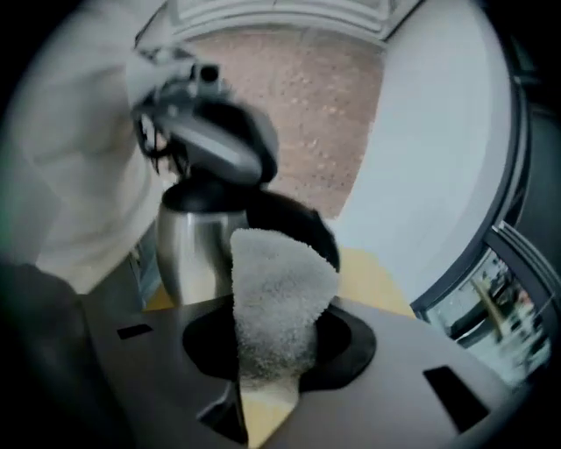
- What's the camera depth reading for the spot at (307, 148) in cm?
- 116.1 cm
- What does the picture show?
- A wide-angle view from a gripper shows a pale fuzzy cloth at its jaws, with a shiny metal container and another robotic device behind it.
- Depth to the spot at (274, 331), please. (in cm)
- 6.3 cm
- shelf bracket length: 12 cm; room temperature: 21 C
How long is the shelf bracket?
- The shelf bracket is 12 cm long.
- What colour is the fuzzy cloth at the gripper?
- The fuzzy cloth is white or light grey.
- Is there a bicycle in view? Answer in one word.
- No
